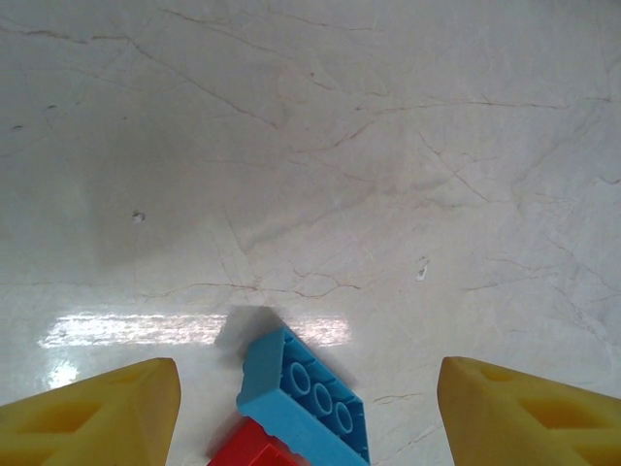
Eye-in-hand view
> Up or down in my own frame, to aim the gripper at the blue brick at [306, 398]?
down
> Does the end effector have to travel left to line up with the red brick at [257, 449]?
yes
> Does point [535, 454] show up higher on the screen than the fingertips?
no
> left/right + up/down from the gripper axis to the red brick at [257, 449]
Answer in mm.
20 millimetres left; 72 millimetres down
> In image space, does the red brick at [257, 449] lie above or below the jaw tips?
below
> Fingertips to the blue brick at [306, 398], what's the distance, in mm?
70 millimetres
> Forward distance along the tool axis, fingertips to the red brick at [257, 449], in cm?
3.1 centimetres
